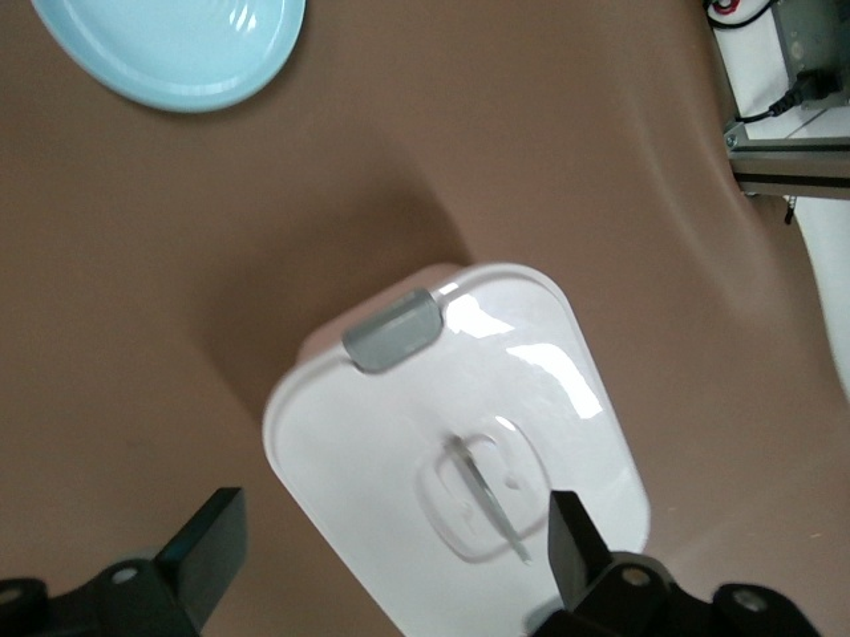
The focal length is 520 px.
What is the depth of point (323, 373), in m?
0.332
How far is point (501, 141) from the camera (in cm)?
47.1
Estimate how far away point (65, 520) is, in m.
0.473
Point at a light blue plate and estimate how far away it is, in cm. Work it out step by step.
Location: (190, 56)
Opposite edges: (71, 55), (287, 55)
Apparent size = 287 - 71 = 216 px
True size ≈ 14.8 cm
Depth = focal length · true size / apparent size = 520 · 14.8 / 216 = 35.6 cm
